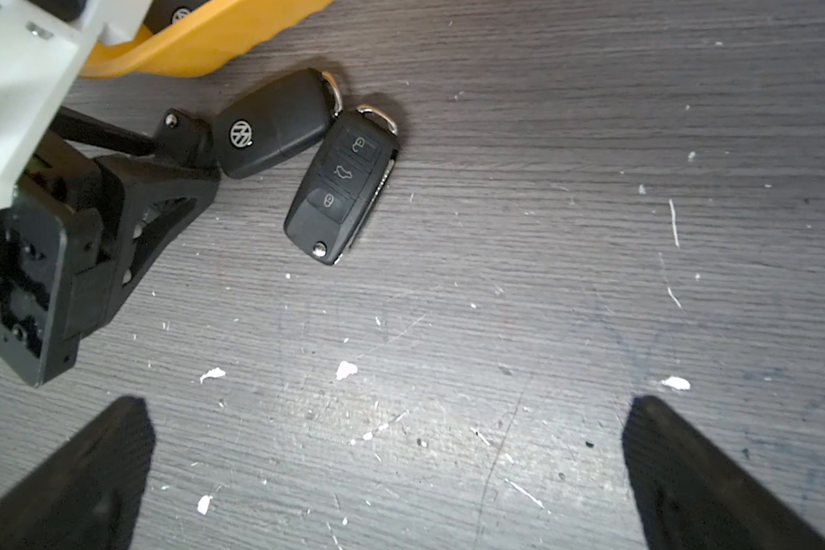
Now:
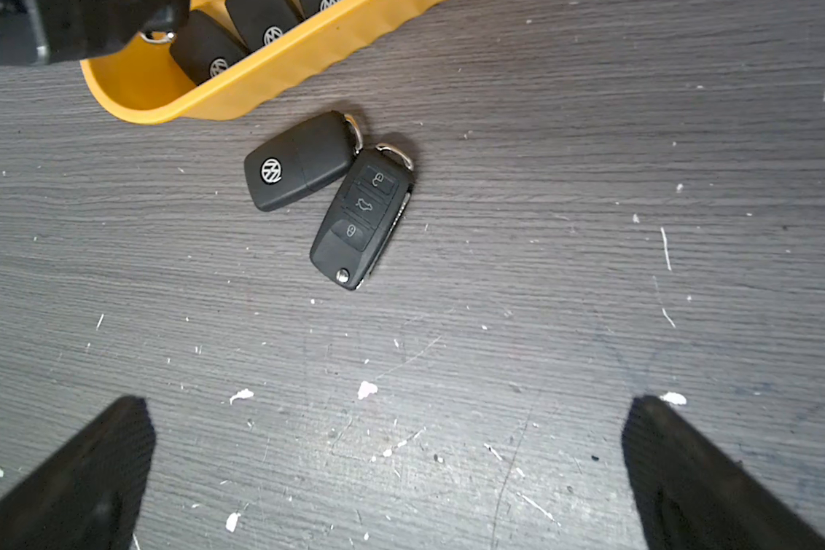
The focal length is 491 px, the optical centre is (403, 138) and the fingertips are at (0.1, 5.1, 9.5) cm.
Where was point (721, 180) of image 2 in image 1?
[738, 148]
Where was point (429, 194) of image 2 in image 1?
[415, 161]
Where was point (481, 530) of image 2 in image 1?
[466, 517]
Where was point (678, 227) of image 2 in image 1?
[688, 199]
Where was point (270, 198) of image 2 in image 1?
[241, 164]
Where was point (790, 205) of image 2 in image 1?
[814, 176]
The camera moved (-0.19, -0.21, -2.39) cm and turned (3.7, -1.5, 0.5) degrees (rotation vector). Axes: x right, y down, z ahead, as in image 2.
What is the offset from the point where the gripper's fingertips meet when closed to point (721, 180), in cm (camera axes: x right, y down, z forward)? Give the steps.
Match in image 1: (738, 148)
Lens distortion: small
With the camera's turn undone = (738, 148) rotated by (-3.7, 1.5, -0.5) degrees = (759, 177)
Parallax in x = 759 - 721 = 38 px
Pixels from centre = 759 - 403 = 356 px
Depth = (focal length * move right - pixels from centre * move ahead) / parallax = (491 * (-0.19) - 356 * (-2.39)) / 38 = (-93.29 - (-850.84)) / 38 = 757.55 / 38 = 19.9 cm
Right of the camera = (x - centre x) * depth / focal length = (721 - 403) * 19.9 / 491 = 12.9 cm
Down from the camera = (y - centre y) * depth / focal length = (180 - 138) * 19.9 / 491 = 1.7 cm
Offset = (right, down, depth) - fingertips = (12.9, 1.7, 19.9) - (0.1, 5.1, 9.5) = (12.8, -3.4, 10.4) cm
Would closing now pinch that exact spot? no
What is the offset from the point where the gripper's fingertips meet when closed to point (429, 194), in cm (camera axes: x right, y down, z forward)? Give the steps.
Match in image 1: (415, 161)
Lens distortion: small
With the camera's turn undone = (415, 161) rotated by (-3.7, 1.5, -0.5) degrees = (428, 193)
Parallax in x = 428 - 429 = -1 px, too small to triangulate
Estimated depth ~ 25.0 cm
Right of the camera ~ 1.3 cm
Down from the camera ~ 2.7 cm
Offset = (right, down, depth) - fingertips = (1.3, 2.7, 25.0) - (0.1, 5.1, 9.5) = (1.2, -2.4, 15.5) cm
Would closing now pinch that exact spot? no
